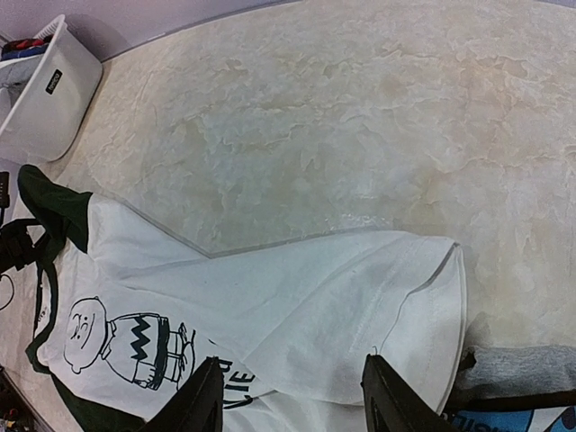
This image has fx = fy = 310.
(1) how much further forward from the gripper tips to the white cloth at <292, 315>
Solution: 0.119 m
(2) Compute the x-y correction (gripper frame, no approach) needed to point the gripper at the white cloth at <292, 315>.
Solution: right by 0.002 m, down by 0.084 m
